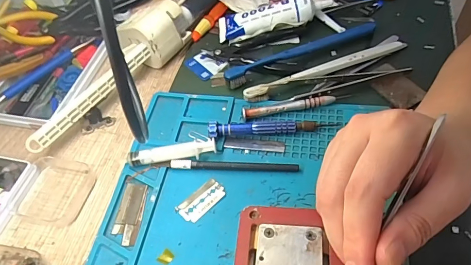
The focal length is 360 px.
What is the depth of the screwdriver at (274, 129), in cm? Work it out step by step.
Edge pixels: (208, 131), (341, 124)
Actual size across the line of sight ≈ 12.8 cm
Size in the image = √((341 - 208)² + (131 - 124)²) = 133 px
Depth = focal length · actual size / size in the image = 360 · 12.8 / 133 = 34.6 cm
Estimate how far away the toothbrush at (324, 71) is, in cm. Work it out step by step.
Edge pixels: (244, 97), (401, 41)
Actual size across the line of sight ≈ 17.8 cm
Size in the image = √((401 - 244)² + (97 - 41)²) = 167 px
Depth = focal length · actual size / size in the image = 360 · 17.8 / 167 = 38.4 cm
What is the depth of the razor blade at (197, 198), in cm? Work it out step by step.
Edge pixels: (182, 218), (222, 185)
Actual size across the line of sight ≈ 4.5 cm
Size in the image = √((222 - 182)² + (218 - 185)²) = 52 px
Depth = focal length · actual size / size in the image = 360 · 4.5 / 52 = 31.2 cm
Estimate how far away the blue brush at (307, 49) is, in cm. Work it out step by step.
Edge pixels: (225, 81), (375, 22)
Actual size across the line of sight ≈ 17.8 cm
Size in the image = √((375 - 225)² + (81 - 22)²) = 161 px
Depth = focal length · actual size / size in the image = 360 · 17.8 / 161 = 39.8 cm
